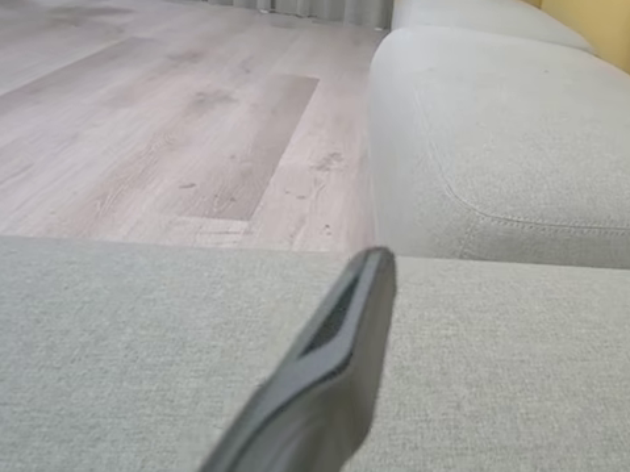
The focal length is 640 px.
Estimate depth: the point at (608,362). Measure in feet. Round it.
Answer: 1 foot
Estimate depth: the point at (79,105).
A: 6 feet
B: 4 feet
Answer: A
Estimate depth: the point at (429,21).
A: 13 feet
B: 6 feet
C: 8 feet
Answer: B
Estimate depth: the point at (161,313). Measure in feet. Round it.
Answer: 1 foot
Estimate depth: the point at (330,67).
A: 5 feet
B: 8 feet
C: 14 feet
Answer: B
Estimate depth: the point at (224,71).
A: 3 feet
B: 8 feet
C: 5 feet
D: 12 feet
Answer: B
